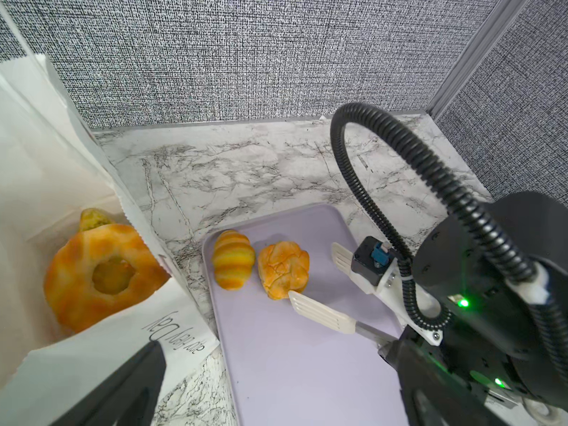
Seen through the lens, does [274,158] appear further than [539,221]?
Yes

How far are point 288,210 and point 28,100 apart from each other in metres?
0.36

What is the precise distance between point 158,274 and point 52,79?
0.18m

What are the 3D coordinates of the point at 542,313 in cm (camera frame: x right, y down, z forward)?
(11.3, 4.1, 10.5)

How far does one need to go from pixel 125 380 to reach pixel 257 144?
0.52 m

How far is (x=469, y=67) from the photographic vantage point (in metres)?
0.65

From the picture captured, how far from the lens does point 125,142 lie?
491 millimetres

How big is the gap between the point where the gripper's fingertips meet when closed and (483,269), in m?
0.10

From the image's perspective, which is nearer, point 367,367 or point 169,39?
point 367,367

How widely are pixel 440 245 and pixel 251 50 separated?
1.687ft

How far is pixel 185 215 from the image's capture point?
428mm

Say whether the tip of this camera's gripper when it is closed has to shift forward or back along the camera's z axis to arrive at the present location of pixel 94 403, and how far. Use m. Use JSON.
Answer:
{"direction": "back", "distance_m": 0.033}

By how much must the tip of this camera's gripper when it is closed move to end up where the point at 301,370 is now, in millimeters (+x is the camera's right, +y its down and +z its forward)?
(27, 155, 237)

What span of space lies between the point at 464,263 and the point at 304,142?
1.603 ft

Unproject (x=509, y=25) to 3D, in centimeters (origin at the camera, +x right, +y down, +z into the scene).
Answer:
(52.1, -40.6, 57.0)

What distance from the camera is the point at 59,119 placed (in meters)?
0.20

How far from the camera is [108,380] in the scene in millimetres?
68

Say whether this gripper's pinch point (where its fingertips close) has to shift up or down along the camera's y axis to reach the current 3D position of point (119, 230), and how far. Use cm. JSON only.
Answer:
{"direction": "up", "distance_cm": 3.5}

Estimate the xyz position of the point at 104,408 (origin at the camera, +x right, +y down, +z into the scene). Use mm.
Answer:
(-48, 49, 61)

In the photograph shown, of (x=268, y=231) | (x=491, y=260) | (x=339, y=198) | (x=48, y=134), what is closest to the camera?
(x=491, y=260)

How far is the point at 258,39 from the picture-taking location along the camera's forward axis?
1.609 feet

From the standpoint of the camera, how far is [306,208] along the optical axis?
47.3 cm

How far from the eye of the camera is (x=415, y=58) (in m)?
0.62

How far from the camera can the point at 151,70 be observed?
18.74 inches

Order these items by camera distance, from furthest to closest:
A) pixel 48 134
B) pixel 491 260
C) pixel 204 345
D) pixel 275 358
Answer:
pixel 275 358 > pixel 204 345 > pixel 48 134 > pixel 491 260

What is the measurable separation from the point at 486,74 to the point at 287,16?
20.87 inches

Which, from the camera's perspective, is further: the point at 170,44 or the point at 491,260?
the point at 170,44
